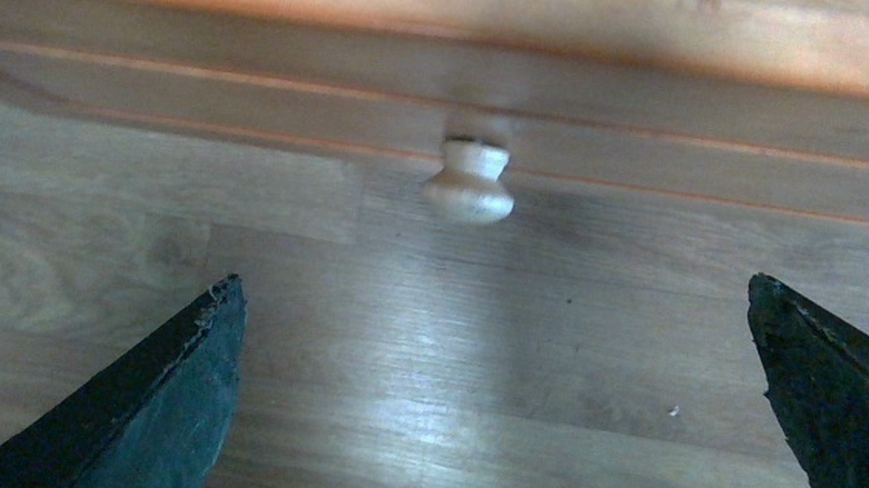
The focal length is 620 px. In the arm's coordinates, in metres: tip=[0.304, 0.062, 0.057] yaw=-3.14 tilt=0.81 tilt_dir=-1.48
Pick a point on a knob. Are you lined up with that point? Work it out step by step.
Knob: pixel (467, 180)
Where the gripper would land if it went straight down: (482, 324)
Offset right in the image ≈ -0.004 m
Offset up in the image ≈ 0.031 m
Image right, in the arm's axes = (cos(yaw), sin(yaw)) = (cos(-3.14), sin(-3.14)) = (-1.000, -0.002)
Image up, in the arm's axes = (-sin(yaw), cos(yaw)) = (0.002, -1.000)
Move = offset right · image right + offset up · image up = -0.004 · (-1.000, -0.002) + 0.031 · (0.002, -1.000) = (0.004, -0.031) m
Goal = tip + move = (0.304, 0.062) + (0.004, -0.031) = (0.308, 0.031) m
Length of the move = √(0.004² + (-0.031)²) = 0.031 m
Lined up (within 0.02 m)? 0.031 ≥ 0.02, so no
